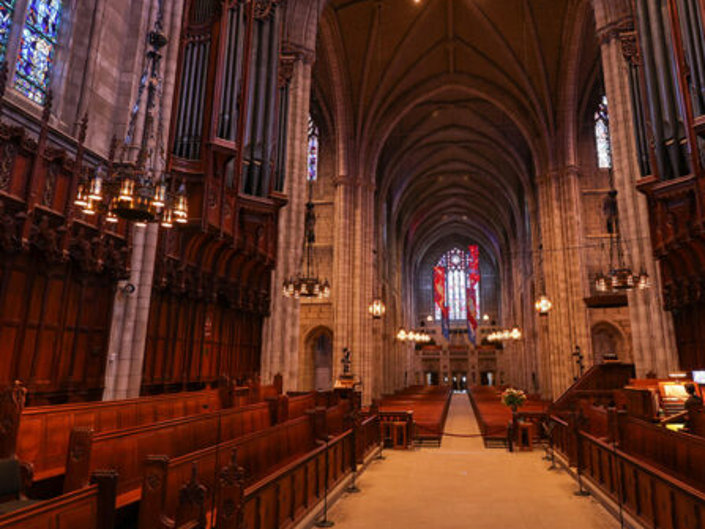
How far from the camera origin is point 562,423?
9210 mm

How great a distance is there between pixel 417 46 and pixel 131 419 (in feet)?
66.7

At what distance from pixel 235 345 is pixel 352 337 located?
28.9 feet

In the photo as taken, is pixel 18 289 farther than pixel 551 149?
No

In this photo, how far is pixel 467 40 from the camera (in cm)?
2228

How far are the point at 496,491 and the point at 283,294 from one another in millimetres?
8051

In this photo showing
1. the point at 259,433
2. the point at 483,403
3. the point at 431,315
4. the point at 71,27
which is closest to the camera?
the point at 259,433

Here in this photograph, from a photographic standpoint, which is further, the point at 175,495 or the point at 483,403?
the point at 483,403

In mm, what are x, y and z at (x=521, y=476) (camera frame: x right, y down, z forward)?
(2764, 3400, 7929)

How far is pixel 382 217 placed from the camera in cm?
2953

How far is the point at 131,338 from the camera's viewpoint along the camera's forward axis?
8737 mm

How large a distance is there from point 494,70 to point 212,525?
23.2 meters

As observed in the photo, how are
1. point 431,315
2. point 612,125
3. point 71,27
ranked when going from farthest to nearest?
point 431,315, point 612,125, point 71,27

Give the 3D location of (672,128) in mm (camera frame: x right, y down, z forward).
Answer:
(6799, -2875, 9822)

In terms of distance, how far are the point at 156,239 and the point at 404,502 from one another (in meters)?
6.04

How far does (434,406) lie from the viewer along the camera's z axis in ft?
55.7

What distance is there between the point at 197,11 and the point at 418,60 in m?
14.2

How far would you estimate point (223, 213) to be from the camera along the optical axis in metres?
10.5

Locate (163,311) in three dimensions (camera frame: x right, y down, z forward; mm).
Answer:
(-3515, 877, 9979)

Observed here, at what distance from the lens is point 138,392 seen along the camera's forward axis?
880cm

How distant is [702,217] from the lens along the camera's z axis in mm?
9284

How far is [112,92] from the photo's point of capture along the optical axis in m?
9.14
